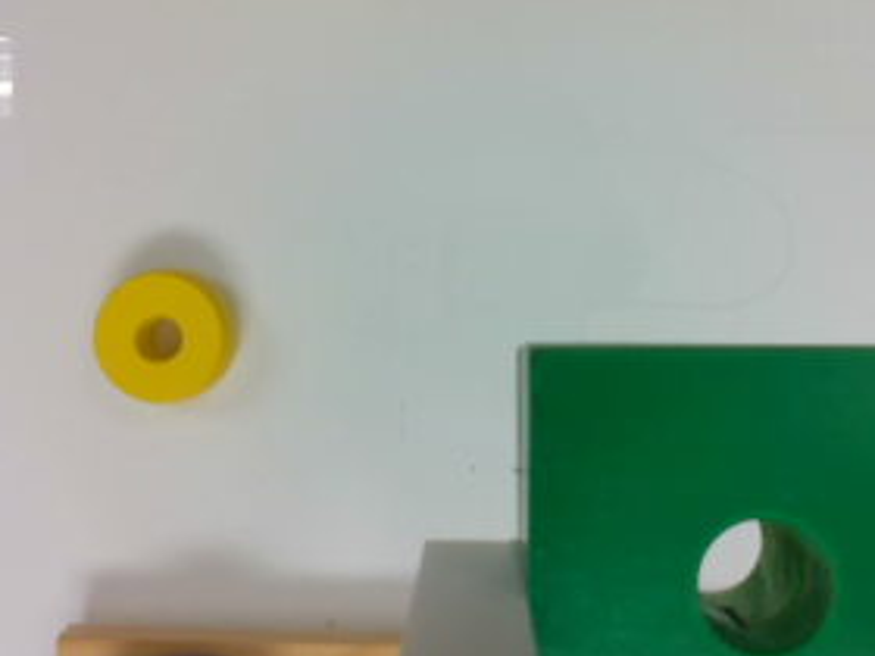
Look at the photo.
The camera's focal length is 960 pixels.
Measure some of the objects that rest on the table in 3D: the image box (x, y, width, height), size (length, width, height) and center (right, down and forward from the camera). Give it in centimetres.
1. yellow round ring: [94, 269, 144, 134], [4.7, 4.5, 1.7], [-9.5, 0.3, 34.9] cm

